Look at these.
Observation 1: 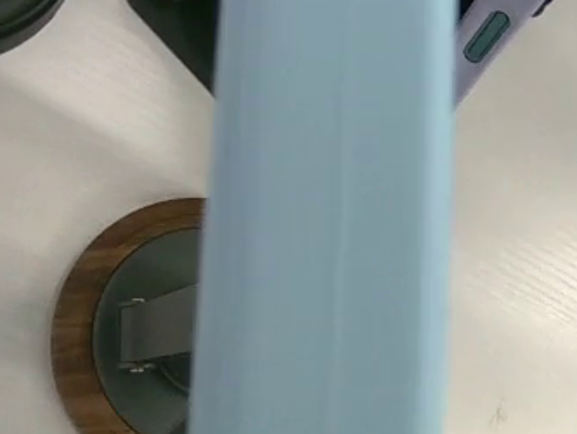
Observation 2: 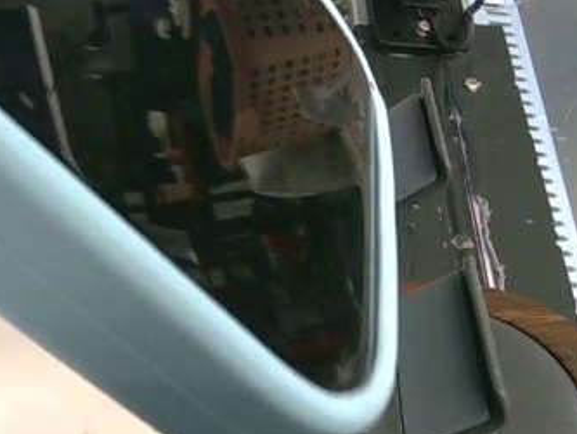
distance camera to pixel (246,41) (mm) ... 101
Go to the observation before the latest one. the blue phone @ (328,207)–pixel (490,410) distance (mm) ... 271
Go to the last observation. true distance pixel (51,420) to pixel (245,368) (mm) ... 327
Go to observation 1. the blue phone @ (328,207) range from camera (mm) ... 57
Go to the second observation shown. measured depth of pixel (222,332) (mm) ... 69
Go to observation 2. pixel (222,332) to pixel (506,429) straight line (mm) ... 89
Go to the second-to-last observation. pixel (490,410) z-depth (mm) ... 302
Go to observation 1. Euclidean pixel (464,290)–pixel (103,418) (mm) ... 161
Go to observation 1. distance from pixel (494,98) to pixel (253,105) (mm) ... 310
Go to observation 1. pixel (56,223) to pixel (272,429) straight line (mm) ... 200
